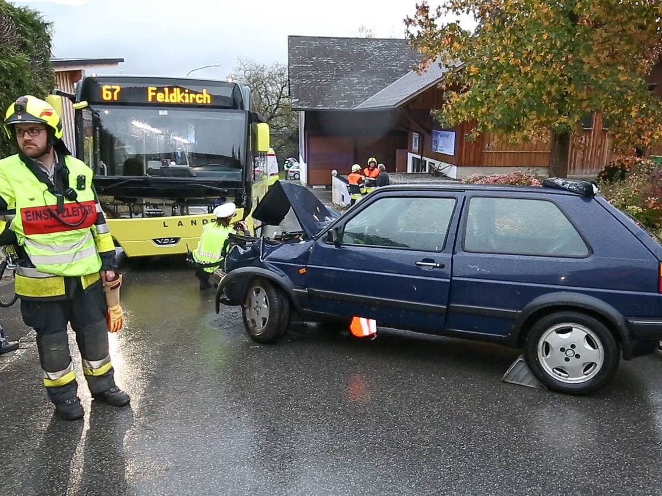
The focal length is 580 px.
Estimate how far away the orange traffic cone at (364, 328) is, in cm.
507.0
